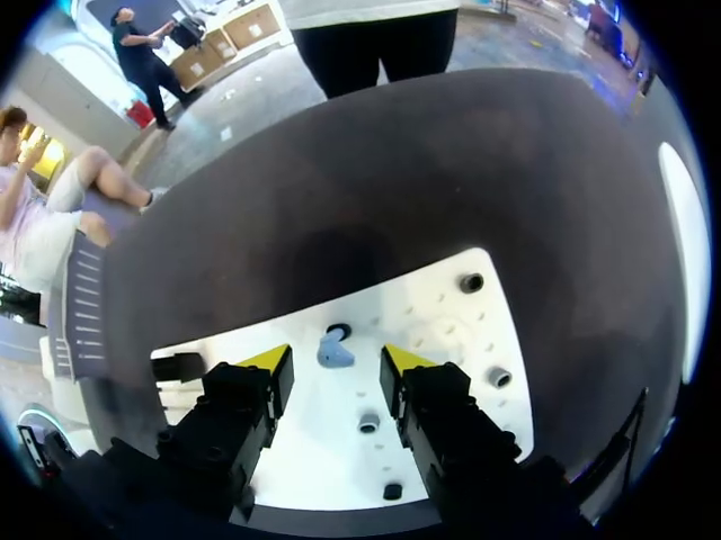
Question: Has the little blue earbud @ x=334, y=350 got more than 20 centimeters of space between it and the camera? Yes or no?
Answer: no

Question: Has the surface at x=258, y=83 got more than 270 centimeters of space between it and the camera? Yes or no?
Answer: no

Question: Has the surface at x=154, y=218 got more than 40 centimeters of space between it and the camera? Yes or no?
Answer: no

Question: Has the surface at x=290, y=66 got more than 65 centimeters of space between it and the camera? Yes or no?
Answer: yes

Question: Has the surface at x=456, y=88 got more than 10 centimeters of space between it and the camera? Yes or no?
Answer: yes

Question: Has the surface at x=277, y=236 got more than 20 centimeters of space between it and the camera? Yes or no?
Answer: no

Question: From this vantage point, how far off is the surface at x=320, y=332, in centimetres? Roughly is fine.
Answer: approx. 14 centimeters

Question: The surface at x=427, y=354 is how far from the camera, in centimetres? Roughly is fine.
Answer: approx. 12 centimeters

